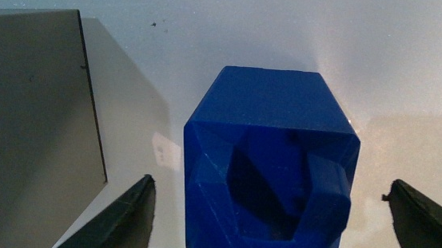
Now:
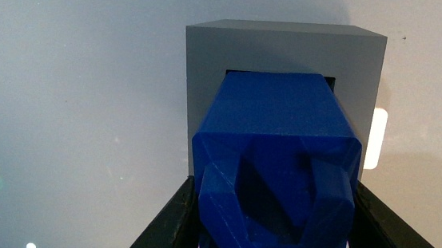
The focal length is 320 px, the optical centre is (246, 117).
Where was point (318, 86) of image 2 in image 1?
moved
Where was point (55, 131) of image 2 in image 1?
out of view
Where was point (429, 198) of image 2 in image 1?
hidden
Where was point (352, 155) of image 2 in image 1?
on the gripper
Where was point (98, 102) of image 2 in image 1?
out of view
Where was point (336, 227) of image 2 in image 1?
on the gripper
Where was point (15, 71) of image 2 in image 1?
out of view
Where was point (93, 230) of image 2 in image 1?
out of view
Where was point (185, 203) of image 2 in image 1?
on the gripper
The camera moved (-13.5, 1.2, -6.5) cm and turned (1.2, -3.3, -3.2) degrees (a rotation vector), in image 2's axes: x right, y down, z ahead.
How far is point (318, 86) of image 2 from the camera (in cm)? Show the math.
Match in image 1: it moved, so can't triangulate
Depth ≈ 12.4 cm
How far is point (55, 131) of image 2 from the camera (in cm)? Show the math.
Match in image 1: out of view, so can't triangulate
Depth ≈ 26.2 cm
